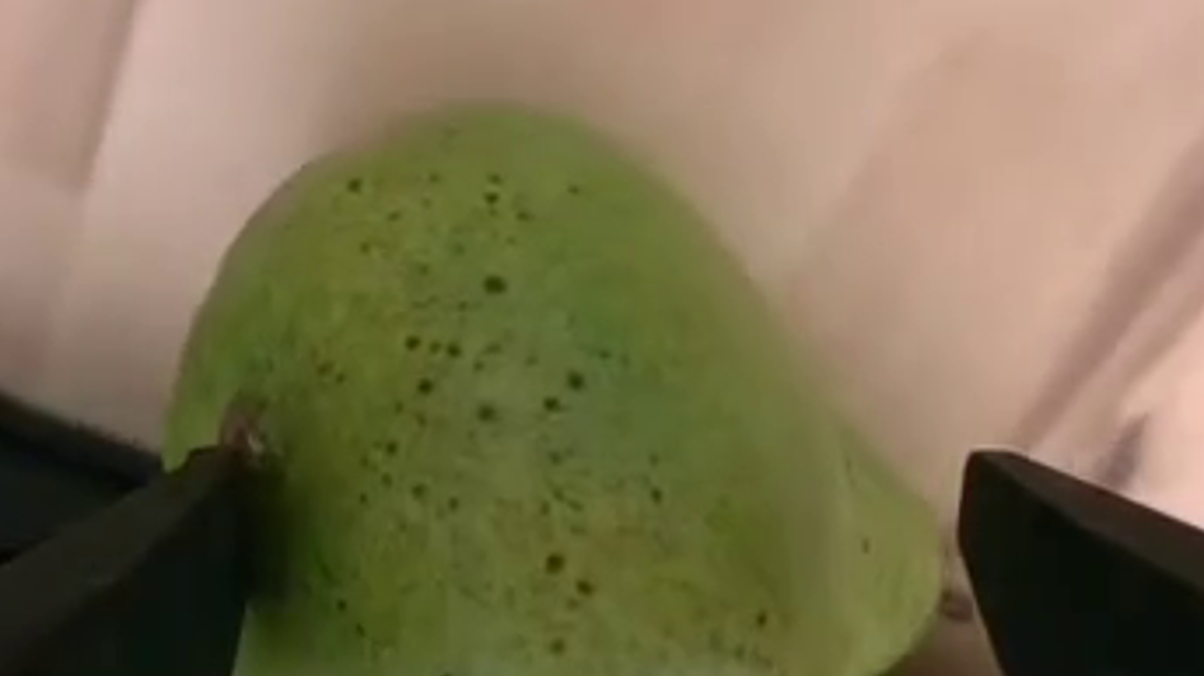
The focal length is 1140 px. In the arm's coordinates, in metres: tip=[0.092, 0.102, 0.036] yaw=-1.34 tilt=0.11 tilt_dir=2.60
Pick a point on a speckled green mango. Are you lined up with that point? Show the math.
Speckled green mango: at (526, 502)
Where the gripper would land: (623, 488)
Offset right in the image ≈ -0.009 m
Offset up in the image ≈ 0.006 m
Image right, in the arm's axes = (cos(yaw), sin(yaw)) = (cos(-1.34), sin(-1.34)) = (0.229, -0.973)
Image up, in the arm's axes = (-sin(yaw), cos(yaw)) = (0.973, 0.229)
Move = offset right · image right + offset up · image up = -0.009 · (0.229, -0.973) + 0.006 · (0.973, 0.229) = (0.004, 0.010) m
Goal = tip + move = (0.092, 0.102) + (0.004, 0.010) = (0.096, 0.112) m
Length of the move = √(0.004² + 0.010²) = 0.011 m
Lined up (within 0.02 m)? 0.011 < 0.02, so yes
